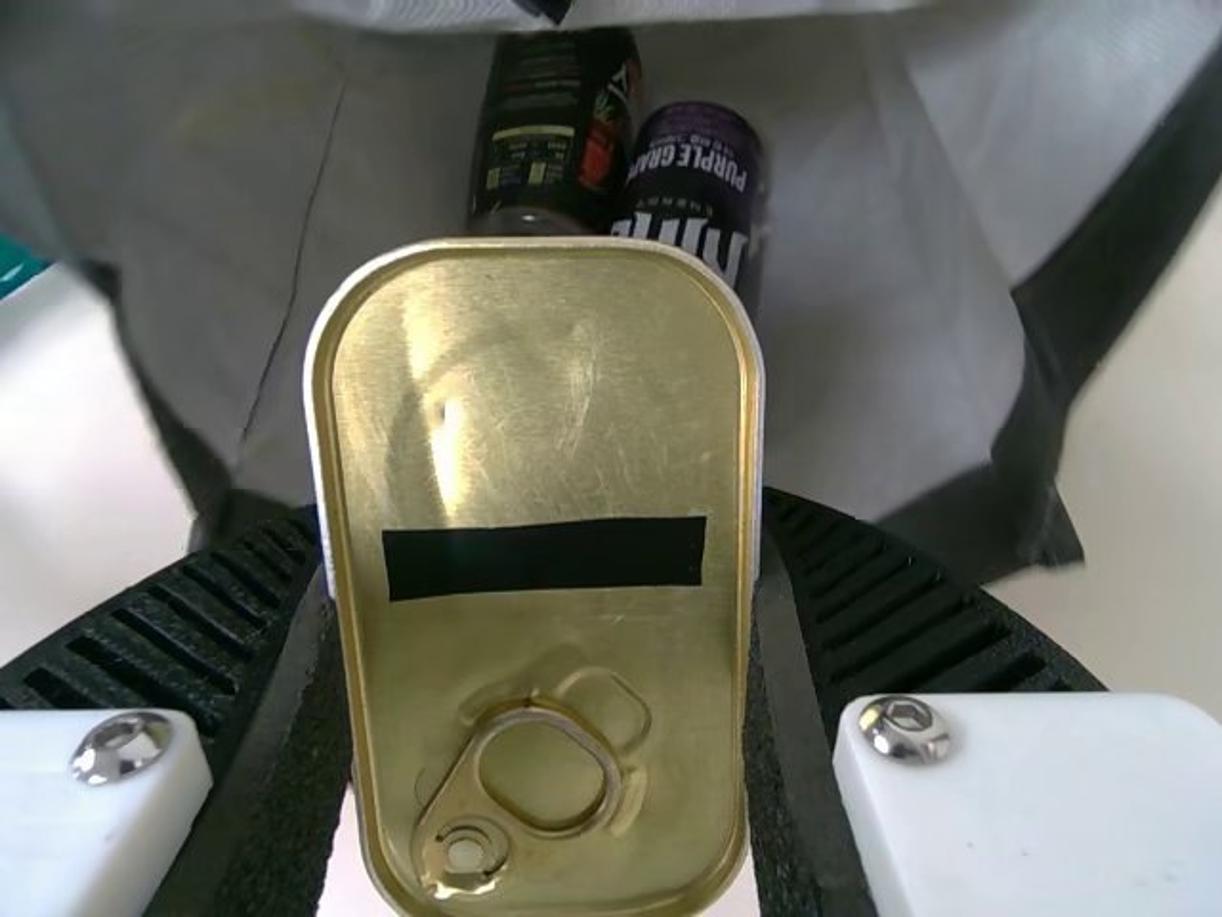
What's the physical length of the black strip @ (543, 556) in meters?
0.040 m.

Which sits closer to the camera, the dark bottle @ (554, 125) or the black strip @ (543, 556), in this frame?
The black strip.

